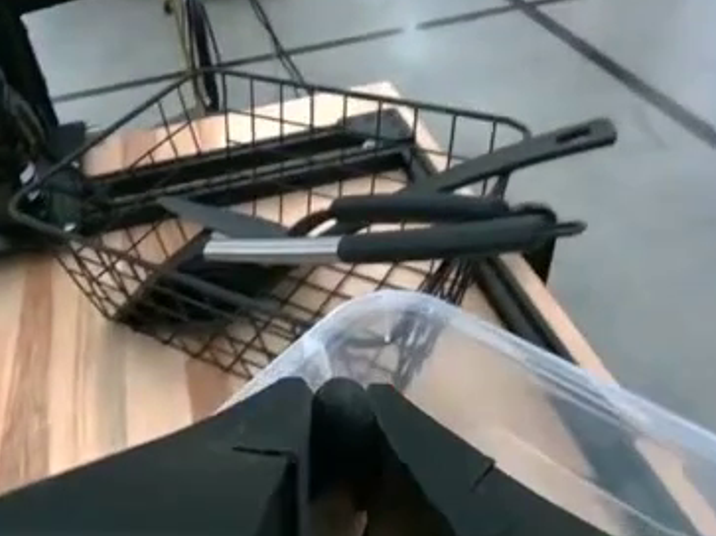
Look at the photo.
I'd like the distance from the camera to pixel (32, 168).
I'd estimate 21.7 in.

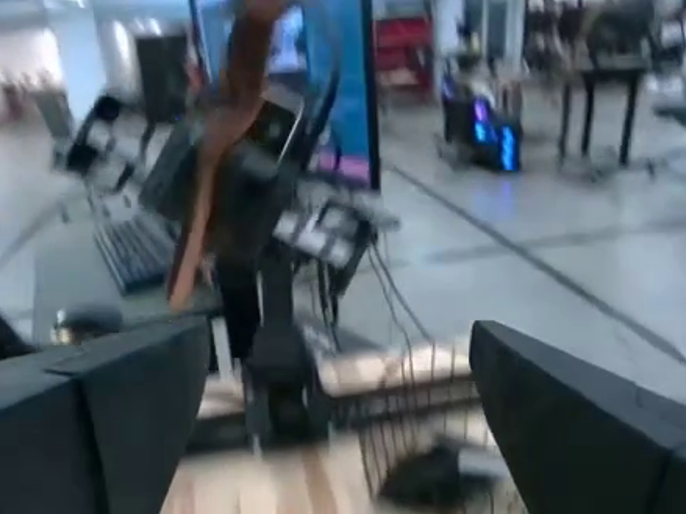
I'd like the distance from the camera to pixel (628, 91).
I'd estimate 183.9 in.

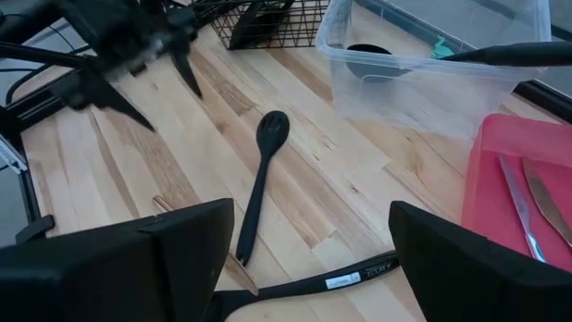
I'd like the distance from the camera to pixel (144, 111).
I'd estimate 23.1 in.

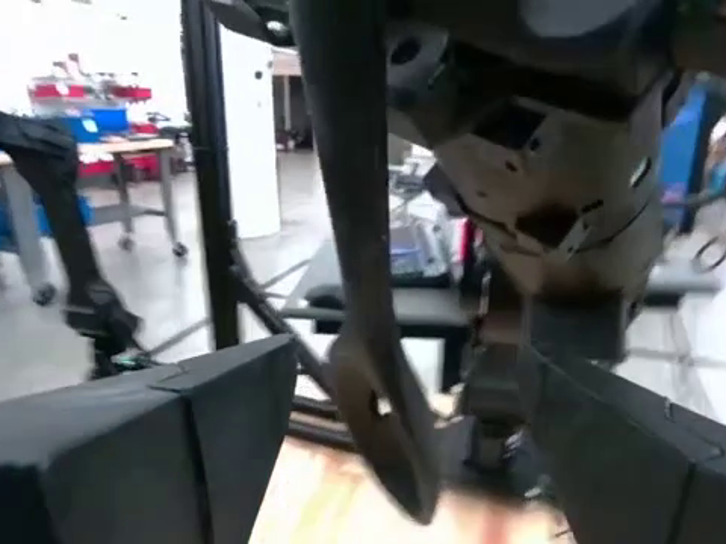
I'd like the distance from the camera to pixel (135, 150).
I'd estimate 141.5 in.

